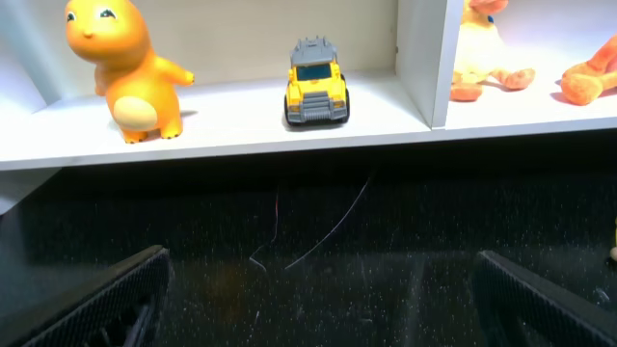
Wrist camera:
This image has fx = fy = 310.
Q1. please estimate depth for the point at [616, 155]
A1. 38.0 centimetres.

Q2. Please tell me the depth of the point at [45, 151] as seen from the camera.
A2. 34.1 centimetres.

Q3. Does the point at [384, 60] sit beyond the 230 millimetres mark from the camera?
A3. Yes.

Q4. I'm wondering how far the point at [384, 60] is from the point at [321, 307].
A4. 34.3 centimetres.

